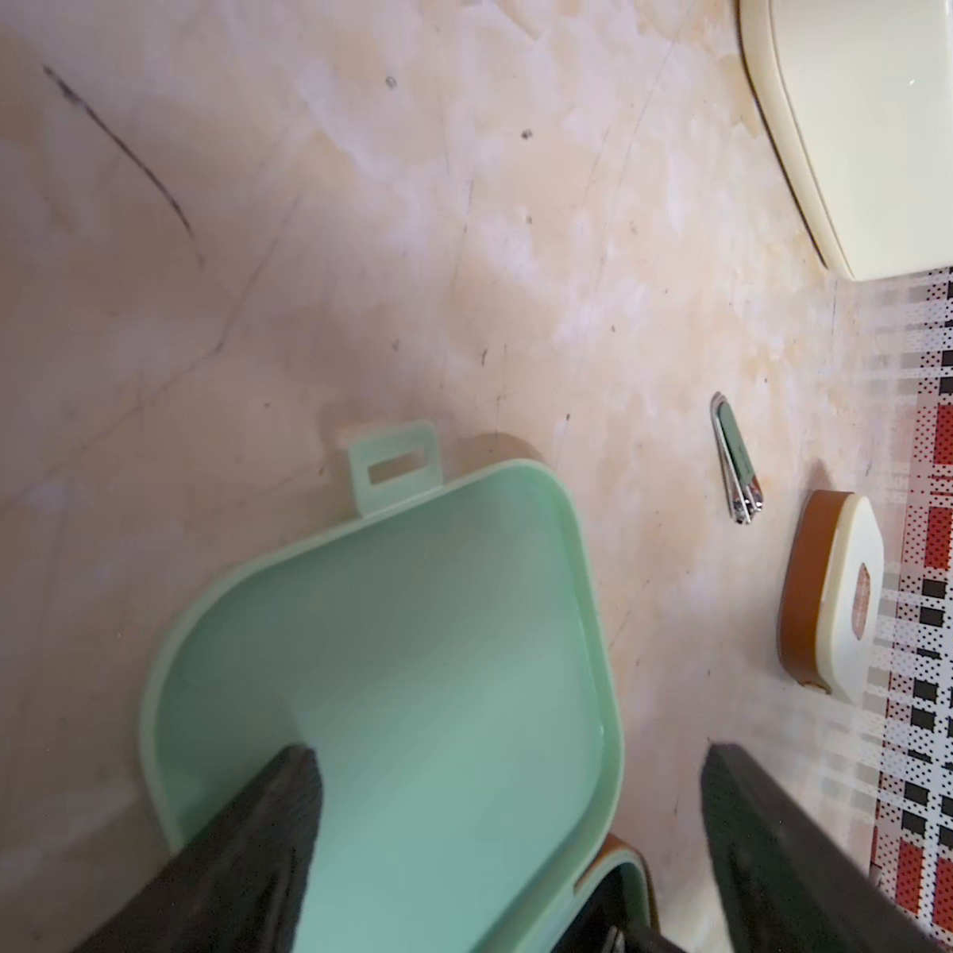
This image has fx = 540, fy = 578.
From the wrist camera view, is the mint green case at (x=402, y=643) on the gripper's left side?
yep
Measured only along the gripper's pointing direction, how far away from the fingertips is the mint green case at (x=402, y=643), in millimeters?
approx. 25 mm
